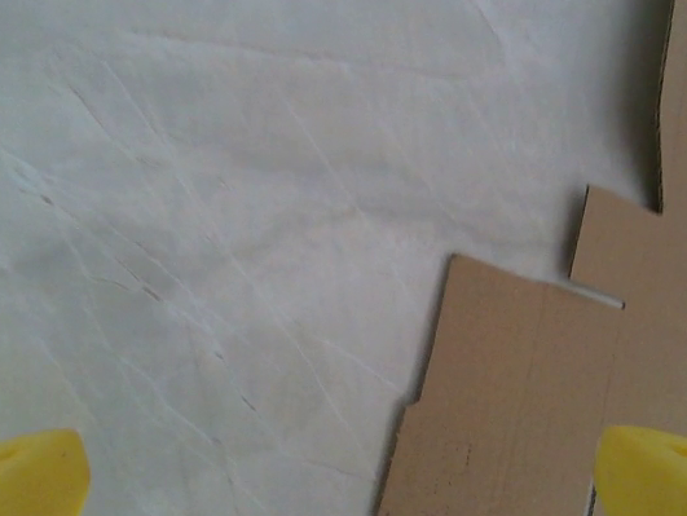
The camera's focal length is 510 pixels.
the surface at [163, 333] z-depth: 5 inches
estimated depth of the surface at [366, 269]: 6 inches
spatial distance the surface at [371, 243] to the surface at [409, 387]: 2 inches
d(the surface at [342, 97], the surface at [163, 333]): 3 inches
farther of the surface at [409, 387] and the surface at [212, 79]: the surface at [409, 387]
the surface at [371, 243] camera depth: 6 inches
